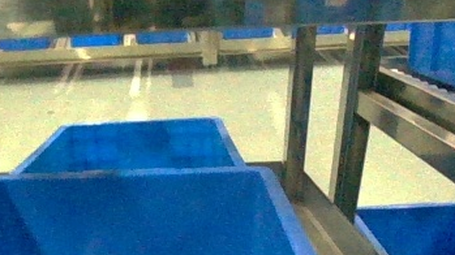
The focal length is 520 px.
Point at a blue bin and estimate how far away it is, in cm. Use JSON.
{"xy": [184, 143], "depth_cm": 112.4}
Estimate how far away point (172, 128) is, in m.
1.116
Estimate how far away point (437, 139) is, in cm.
69.1
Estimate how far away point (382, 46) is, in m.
0.958
